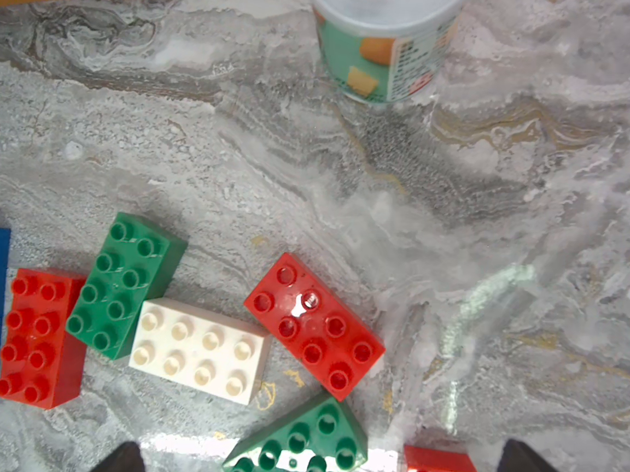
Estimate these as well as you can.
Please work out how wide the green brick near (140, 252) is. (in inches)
approx. 1.3 inches
